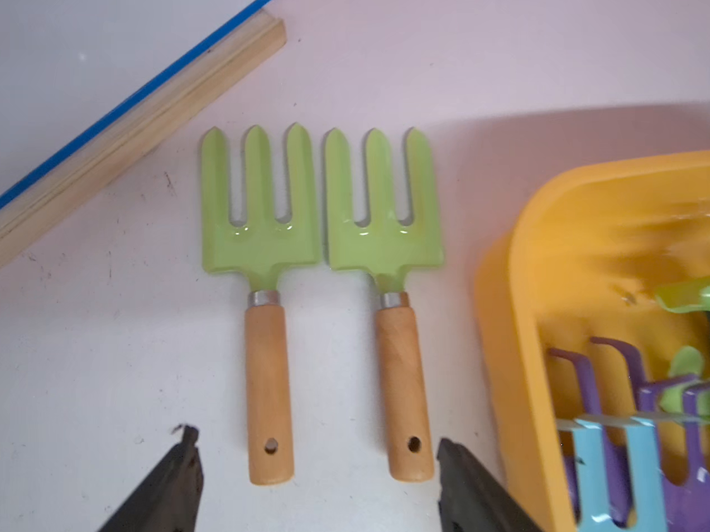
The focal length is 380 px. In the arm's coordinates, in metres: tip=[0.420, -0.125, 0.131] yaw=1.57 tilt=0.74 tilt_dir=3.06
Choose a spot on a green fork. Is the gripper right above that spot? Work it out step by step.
Green fork: pixel (255, 248)
Spot straight below the gripper: (300, 411)
Error right in the image ≈ -0.027 m
Error up in the image ≈ 0.085 m
Image right, in the arm's axes = (cos(yaw), sin(yaw)) = (cos(1.57), sin(1.57)) = (0.001, 1.000)
Image up, in the arm's axes = (-sin(yaw), cos(yaw)) = (-1.000, 0.001)
Move = error right × image right + error up × image up = -0.027 × (0.001, 1.000) + 0.085 × (-1.000, 0.001) = (-0.085, -0.027) m
Target = tip + move = (0.420, -0.125) + (-0.085, -0.027) = (0.335, -0.152) m
Length of the move = √((-0.085)² + (-0.027)²) = 0.089 m
Lined up (within 0.02 m)? 0.089 ≥ 0.02, so no
